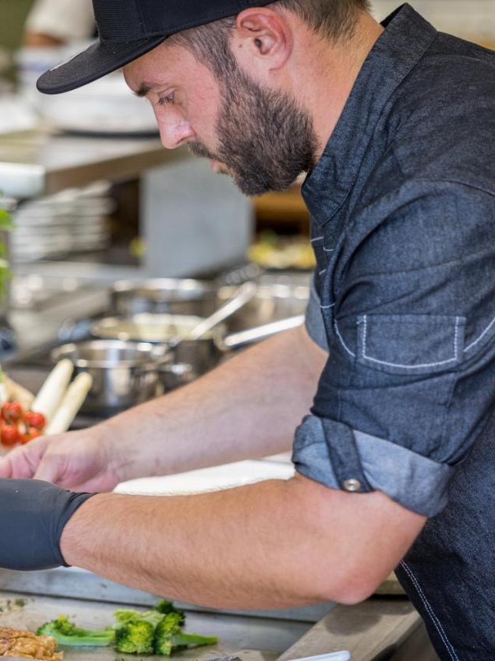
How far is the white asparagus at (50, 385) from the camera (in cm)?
218.2
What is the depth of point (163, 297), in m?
2.99
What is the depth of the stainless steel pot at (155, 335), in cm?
265.8
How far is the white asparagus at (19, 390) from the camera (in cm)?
217.9
